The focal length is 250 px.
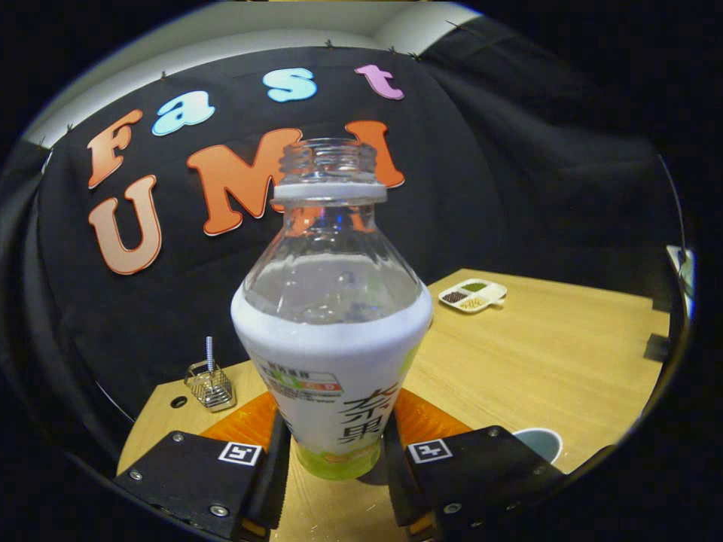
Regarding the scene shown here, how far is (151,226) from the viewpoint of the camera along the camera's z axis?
0.461 meters

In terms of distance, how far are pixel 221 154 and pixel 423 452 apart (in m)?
0.741

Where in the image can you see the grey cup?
(540,443)

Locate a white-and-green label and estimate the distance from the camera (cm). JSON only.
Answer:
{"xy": [333, 361], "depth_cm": 5.4}

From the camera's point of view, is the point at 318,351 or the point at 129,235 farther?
the point at 129,235

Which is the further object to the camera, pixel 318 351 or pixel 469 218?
pixel 469 218

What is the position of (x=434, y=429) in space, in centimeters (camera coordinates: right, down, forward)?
(3.4, 7.6, 8.1)

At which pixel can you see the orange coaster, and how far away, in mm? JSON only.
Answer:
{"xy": [427, 421], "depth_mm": 88}

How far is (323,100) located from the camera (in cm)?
61.9

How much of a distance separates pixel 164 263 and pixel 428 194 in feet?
2.737

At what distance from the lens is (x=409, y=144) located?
0.744 m

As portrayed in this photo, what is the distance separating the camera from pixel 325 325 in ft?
0.181

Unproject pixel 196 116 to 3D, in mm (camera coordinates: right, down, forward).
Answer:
(-476, -555, 469)

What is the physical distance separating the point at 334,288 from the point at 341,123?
31.57 inches

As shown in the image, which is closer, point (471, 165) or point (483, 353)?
point (483, 353)

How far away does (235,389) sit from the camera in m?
0.402

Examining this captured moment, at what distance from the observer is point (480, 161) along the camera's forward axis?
0.869 metres

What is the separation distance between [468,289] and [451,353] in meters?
0.281

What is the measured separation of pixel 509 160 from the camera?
77.8 cm

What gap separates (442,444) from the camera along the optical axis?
6.4cm

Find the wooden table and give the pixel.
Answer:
(547, 354)
